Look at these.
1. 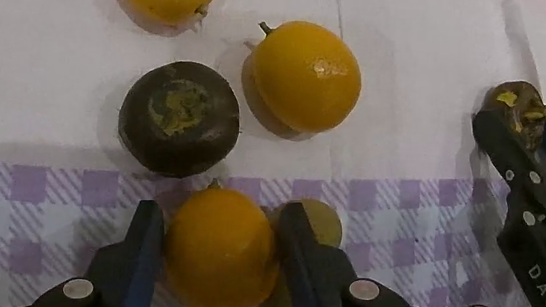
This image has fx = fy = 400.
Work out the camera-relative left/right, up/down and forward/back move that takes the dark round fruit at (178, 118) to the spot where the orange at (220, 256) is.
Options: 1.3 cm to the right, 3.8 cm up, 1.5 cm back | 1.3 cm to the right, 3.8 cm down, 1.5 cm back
1.3 cm to the right, 3.8 cm down, 1.5 cm back
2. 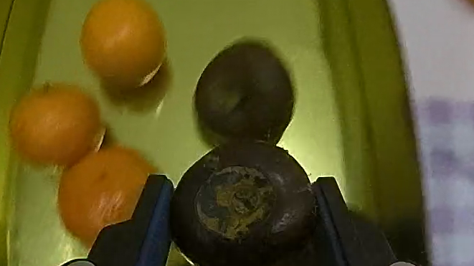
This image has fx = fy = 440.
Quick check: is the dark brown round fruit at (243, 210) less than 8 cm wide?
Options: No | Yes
Yes
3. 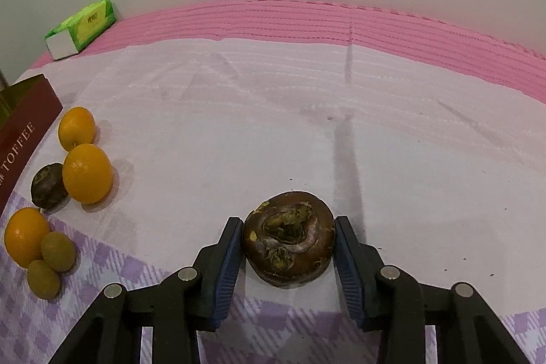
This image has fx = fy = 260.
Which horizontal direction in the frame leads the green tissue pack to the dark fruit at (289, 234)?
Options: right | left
right
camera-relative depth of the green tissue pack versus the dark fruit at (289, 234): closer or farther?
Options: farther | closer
farther
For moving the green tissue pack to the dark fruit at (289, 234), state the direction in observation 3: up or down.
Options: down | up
down
